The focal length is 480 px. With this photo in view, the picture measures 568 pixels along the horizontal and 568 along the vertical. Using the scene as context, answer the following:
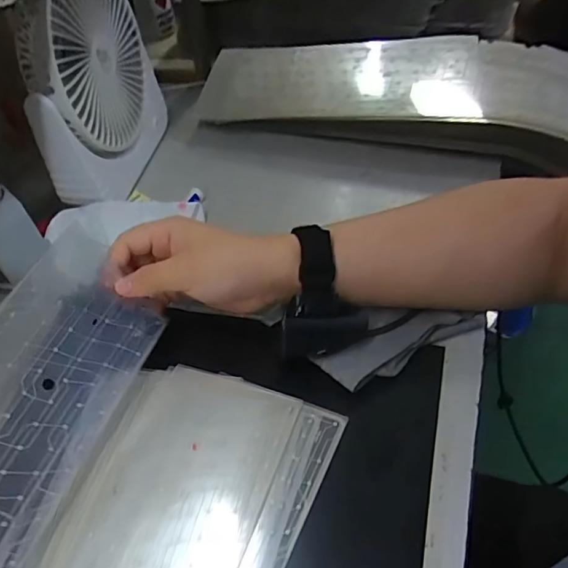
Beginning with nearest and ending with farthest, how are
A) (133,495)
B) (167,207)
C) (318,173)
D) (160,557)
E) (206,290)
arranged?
(160,557)
(133,495)
(206,290)
(167,207)
(318,173)

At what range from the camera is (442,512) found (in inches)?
12.09

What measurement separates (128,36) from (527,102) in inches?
16.38

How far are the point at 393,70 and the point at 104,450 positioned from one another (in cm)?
50.3

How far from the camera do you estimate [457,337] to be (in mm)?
404

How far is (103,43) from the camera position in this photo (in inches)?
20.48

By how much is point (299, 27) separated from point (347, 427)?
0.591 meters

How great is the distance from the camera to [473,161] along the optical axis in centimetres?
55.5

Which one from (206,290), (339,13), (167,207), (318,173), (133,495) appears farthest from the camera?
(339,13)

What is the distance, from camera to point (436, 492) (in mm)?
316

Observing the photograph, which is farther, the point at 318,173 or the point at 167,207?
the point at 318,173

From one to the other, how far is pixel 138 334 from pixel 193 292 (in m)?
0.061

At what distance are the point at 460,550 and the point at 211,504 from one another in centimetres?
16.3

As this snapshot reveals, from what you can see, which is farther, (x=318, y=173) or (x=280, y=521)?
(x=318, y=173)

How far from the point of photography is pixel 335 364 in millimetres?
381

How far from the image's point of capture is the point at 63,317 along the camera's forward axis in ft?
1.093

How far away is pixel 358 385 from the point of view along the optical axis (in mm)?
363

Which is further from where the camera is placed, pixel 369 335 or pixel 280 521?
pixel 369 335

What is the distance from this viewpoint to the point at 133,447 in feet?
1.113

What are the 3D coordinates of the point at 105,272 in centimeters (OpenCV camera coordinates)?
(-13.9, -0.6, 36.4)

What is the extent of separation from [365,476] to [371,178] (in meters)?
0.344

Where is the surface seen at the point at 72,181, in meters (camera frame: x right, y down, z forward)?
(-0.227, -0.103, 0.518)

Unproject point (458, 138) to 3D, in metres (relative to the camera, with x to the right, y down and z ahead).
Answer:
(0.169, -0.135, 0.548)
